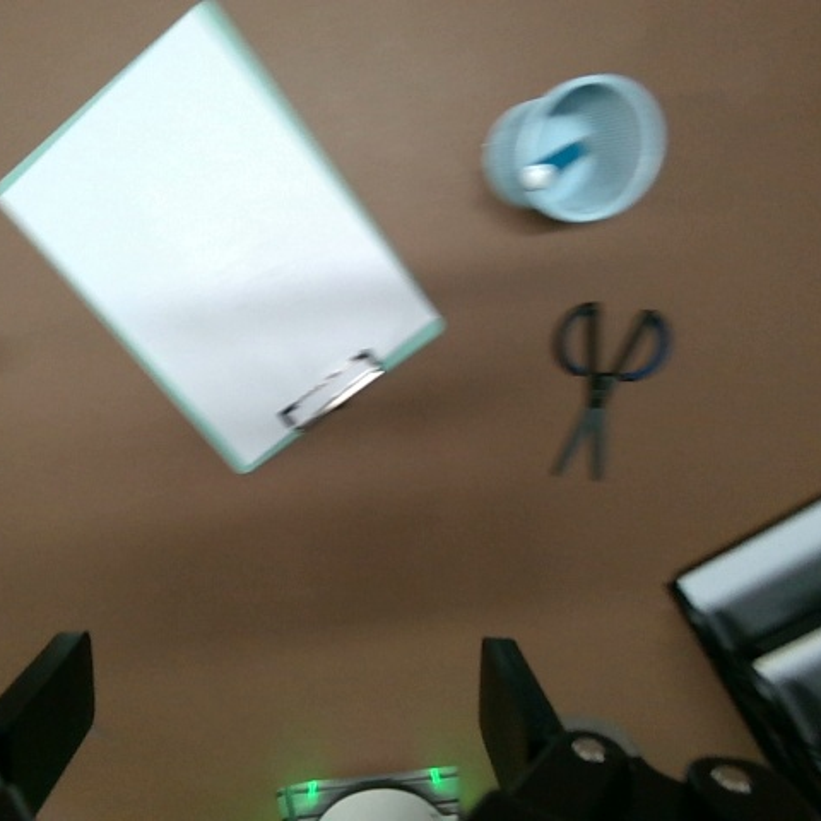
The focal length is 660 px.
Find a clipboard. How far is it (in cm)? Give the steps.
Location: (185, 204)
Endpoints: (98, 93), (360, 389)
Size in pixels = √((360 − 98)² + (389 − 93)²) = 395 px
Real size ≈ 30.9 cm
Depth = focal length × real size ÷ size in pixels = 660 × 30.9 ÷ 395 = 51.6 cm
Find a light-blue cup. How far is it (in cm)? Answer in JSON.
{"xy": [577, 153], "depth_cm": 51.4}
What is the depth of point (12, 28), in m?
0.486
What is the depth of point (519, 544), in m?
0.632
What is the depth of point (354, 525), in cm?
62.1
